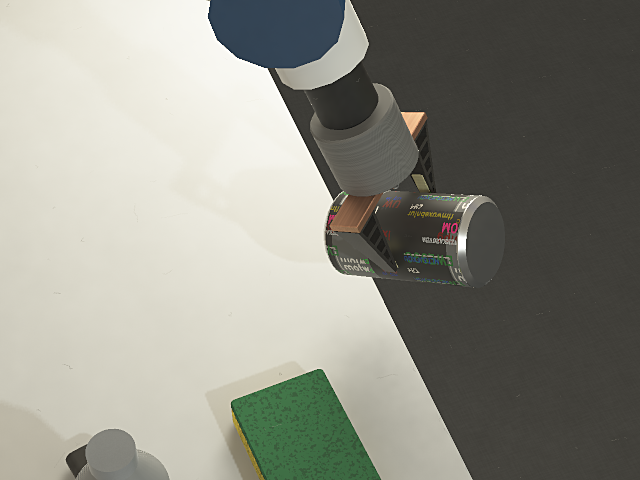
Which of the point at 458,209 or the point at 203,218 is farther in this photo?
the point at 203,218

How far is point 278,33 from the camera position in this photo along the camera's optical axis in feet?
2.62

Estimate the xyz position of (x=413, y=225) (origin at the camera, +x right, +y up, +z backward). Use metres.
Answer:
(0.067, 0.010, -0.929)

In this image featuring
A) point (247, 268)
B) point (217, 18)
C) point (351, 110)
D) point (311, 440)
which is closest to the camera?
point (217, 18)

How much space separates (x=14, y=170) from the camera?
114.8 cm

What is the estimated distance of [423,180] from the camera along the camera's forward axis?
96.6 cm

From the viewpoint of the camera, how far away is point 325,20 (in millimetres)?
788

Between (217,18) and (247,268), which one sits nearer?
(217,18)

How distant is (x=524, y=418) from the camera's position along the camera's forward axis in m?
2.05

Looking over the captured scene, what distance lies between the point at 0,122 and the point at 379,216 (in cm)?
42.0

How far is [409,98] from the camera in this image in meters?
2.53

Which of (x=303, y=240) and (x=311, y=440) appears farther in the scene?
(x=303, y=240)

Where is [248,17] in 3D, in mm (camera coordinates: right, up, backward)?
(-43, 135, -789)

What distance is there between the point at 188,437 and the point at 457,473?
199mm

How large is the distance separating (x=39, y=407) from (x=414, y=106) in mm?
1626

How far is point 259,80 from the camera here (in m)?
1.22

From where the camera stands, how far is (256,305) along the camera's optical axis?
1045 mm

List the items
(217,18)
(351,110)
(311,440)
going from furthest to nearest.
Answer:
(311,440) → (351,110) → (217,18)

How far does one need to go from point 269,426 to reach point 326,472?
56mm

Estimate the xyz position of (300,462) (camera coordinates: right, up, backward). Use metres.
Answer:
(-0.014, -0.157, -0.920)

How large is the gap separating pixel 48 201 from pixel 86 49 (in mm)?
197

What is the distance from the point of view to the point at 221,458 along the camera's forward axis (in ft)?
3.13

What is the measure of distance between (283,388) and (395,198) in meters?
0.16
